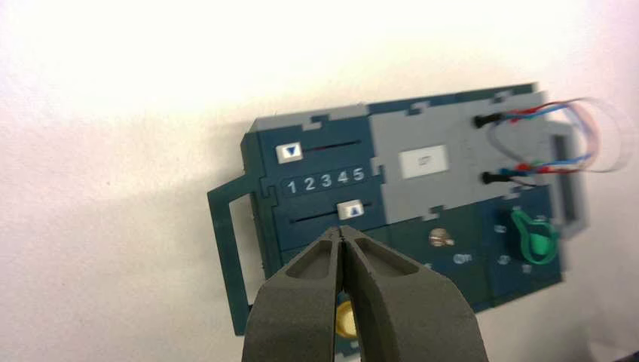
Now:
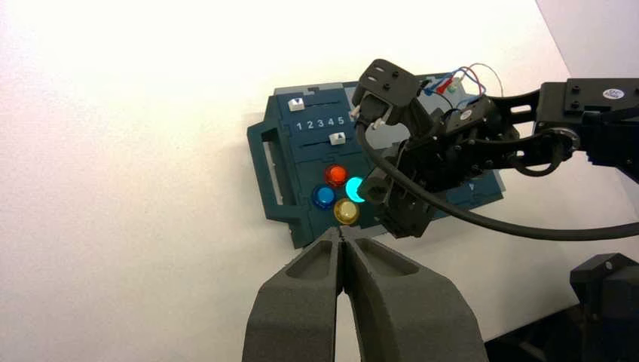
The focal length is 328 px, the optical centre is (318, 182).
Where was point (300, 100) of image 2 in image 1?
[295, 148]
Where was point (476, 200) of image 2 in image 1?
[527, 287]
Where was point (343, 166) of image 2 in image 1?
hidden
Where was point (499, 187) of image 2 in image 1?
[561, 266]
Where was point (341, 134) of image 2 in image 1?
[356, 206]
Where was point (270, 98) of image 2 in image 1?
[247, 136]
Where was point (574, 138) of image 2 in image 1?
moved
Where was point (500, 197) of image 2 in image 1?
[558, 280]
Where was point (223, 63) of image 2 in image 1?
[178, 36]
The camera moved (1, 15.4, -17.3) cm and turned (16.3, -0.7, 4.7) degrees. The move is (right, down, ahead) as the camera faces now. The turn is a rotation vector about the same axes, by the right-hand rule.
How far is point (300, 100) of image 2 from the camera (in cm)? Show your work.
Match in image 1: (295, 148)
Lens distortion: small
Corrected for the turn = (295, 148) rotated by (-16.3, 0.7, -4.7) degrees = (300, 244)
Disparity in y = 244 - 100 = 144 px
Pixels from centre = 244 - 182 = 62 px
Depth = (focal length × move down - pixels from centre × move ahead) / disparity = (328 × 15.4 - 62 × (-17.3)) / 144 = (5051.2 - (-1072.6)) / 144 = 6123.8 / 144 = 42.5 cm
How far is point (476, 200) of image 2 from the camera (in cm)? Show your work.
Match in image 1: (527, 287)
Lens distortion: small
Corrected for the turn = (527, 287) rotated by (-16.3, 0.7, -4.7) degrees = (576, 383)
Disparity in y = 383 - 200 = 183 px
Pixels from centre = 383 - 182 = 201 px
Depth = (focal length × move down - pixels from centre × move ahead) / disparity = (328 × 15.4 - 201 × (-17.3)) / 183 = (5051.2 - (-3477.3)) / 183 = 8528.5 / 183 = 46.6 cm
